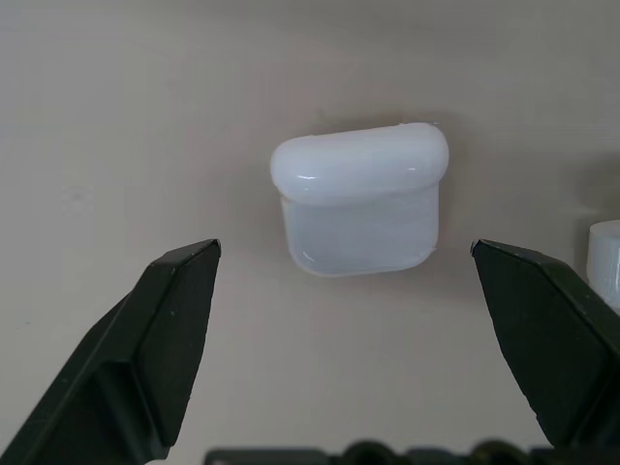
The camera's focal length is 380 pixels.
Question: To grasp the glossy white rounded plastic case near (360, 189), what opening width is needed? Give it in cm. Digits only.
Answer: 4.6

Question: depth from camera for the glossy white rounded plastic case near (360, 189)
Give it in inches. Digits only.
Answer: 4.1

